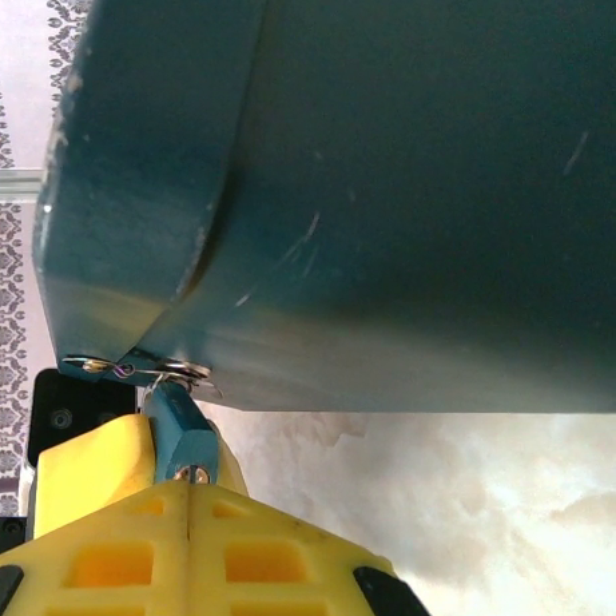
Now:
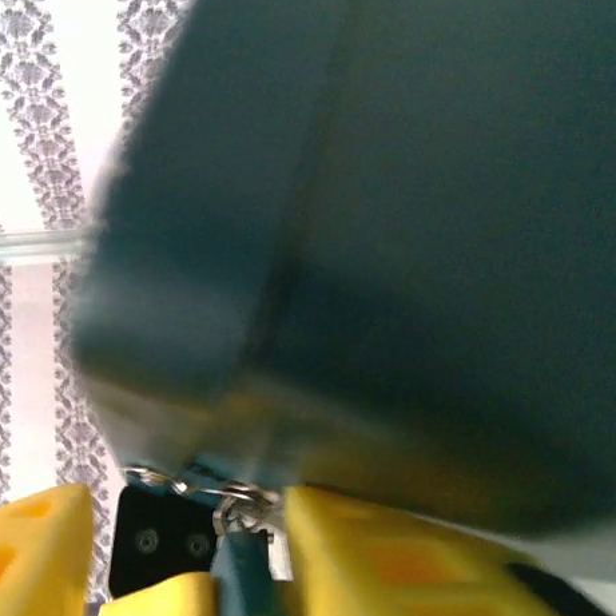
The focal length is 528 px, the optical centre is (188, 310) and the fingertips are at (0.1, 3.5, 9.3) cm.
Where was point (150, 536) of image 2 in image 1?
[64, 415]
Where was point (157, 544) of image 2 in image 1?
[70, 422]
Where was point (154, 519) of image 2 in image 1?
[69, 400]
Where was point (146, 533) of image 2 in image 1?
[61, 412]
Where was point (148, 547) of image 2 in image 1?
[63, 424]
